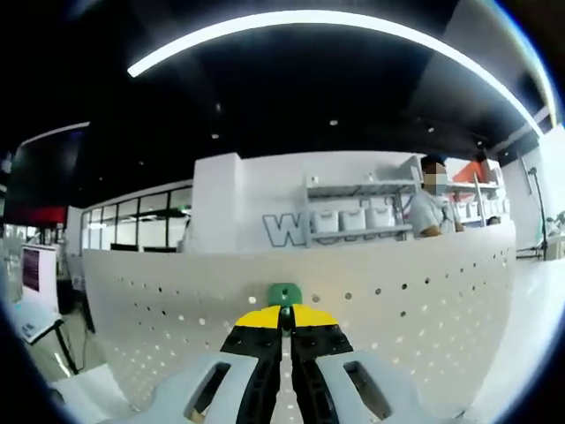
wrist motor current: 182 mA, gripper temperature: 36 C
Q: Which of these is closer to the viewer: the spot located at <285, 295> or the spot at <350, 67>?
A: spot located at <285, 295>
Q: Estimate depth: the spot at <320, 78>. [m] Round it.
A: 1.5
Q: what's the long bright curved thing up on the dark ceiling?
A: a strip light
Q: Estimate the camera's range to the spot at <361, 148>. [m] Round it.
A: 2.6
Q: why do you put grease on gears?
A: It cuts friction and wear between the teeth.
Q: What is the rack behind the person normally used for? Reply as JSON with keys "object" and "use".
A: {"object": "shelving rack", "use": "storing items"}
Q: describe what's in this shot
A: A gripper with yellow tips faces a pale panel full of holes with a small green object on it, in a room with a dark ceiling and a person near some shelves in the back.
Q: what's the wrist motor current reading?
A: 182 mA
